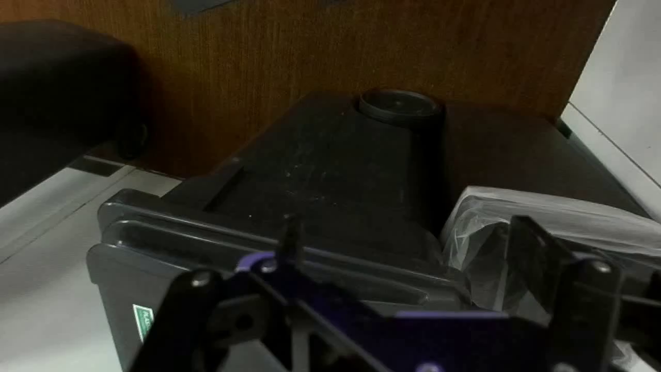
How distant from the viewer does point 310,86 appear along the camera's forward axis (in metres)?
1.483

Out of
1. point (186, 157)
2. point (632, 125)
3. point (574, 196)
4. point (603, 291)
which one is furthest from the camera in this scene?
point (186, 157)

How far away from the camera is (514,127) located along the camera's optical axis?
1166 millimetres

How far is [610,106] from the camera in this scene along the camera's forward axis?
1032 millimetres

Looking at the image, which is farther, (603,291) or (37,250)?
(37,250)

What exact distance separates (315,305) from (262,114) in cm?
157.0

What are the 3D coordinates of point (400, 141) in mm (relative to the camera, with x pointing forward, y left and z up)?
(1009, -178, 122)

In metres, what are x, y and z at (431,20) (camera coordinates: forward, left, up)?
(1.260, -0.325, 0.554)

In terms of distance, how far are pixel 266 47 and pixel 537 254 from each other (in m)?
1.470

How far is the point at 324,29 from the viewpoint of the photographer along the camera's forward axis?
4.473 ft

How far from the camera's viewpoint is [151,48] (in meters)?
1.575

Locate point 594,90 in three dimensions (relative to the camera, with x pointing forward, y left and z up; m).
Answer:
(1.140, -0.783, 0.293)

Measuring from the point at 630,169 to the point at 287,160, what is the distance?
0.792 m

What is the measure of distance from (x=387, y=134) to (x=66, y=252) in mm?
1107

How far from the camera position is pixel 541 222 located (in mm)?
636

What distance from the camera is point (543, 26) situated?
1196mm

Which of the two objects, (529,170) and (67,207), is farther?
(67,207)

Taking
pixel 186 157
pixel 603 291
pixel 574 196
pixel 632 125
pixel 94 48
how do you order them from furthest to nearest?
pixel 186 157
pixel 94 48
pixel 632 125
pixel 574 196
pixel 603 291

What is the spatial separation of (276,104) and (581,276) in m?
1.526

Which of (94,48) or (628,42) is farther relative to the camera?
(94,48)

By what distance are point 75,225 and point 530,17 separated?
5.611 ft

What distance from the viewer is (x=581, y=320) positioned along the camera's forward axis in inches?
3.37

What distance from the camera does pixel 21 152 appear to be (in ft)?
4.129
